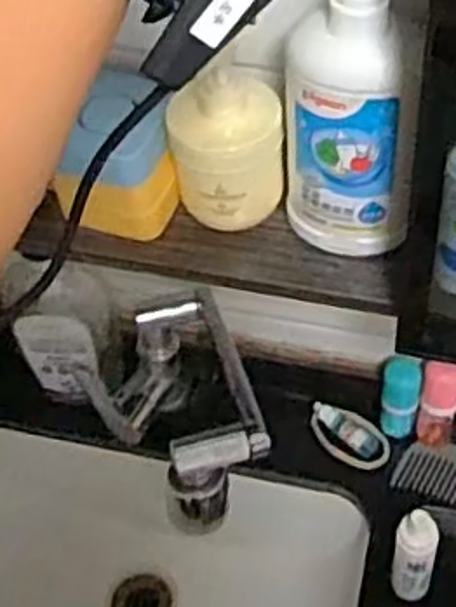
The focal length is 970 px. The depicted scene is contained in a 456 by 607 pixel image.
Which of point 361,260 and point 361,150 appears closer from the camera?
point 361,150

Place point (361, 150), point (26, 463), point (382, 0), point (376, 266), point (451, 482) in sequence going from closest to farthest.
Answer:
point (382, 0), point (361, 150), point (376, 266), point (451, 482), point (26, 463)

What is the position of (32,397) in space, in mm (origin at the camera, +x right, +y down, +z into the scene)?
(-177, 83, 930)

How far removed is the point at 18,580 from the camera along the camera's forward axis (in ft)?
3.289

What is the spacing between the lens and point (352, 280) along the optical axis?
67.7 cm

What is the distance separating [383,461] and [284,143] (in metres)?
0.376

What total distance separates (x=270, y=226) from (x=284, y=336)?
0.249 m

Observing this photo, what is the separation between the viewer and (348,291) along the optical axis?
2.222 ft

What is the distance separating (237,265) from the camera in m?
0.702

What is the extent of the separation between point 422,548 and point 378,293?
232mm

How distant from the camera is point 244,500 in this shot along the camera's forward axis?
1039mm

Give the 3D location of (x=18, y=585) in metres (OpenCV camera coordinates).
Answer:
(-0.198, 0.265, 1.001)

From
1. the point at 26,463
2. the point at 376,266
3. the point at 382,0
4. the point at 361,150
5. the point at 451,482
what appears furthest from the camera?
the point at 26,463

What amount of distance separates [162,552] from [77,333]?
26.3 centimetres

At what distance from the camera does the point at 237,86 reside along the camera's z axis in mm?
625

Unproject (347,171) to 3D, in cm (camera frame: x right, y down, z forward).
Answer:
(7.5, -8.4, 60.7)

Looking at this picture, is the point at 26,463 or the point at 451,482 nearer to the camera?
the point at 451,482

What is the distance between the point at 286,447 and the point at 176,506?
23.9 cm

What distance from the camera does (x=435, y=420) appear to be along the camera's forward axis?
2.916 feet

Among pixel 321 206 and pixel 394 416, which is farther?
pixel 394 416

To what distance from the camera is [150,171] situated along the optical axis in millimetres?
661

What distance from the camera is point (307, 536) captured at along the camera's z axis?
39.56 inches

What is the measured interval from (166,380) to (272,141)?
330mm
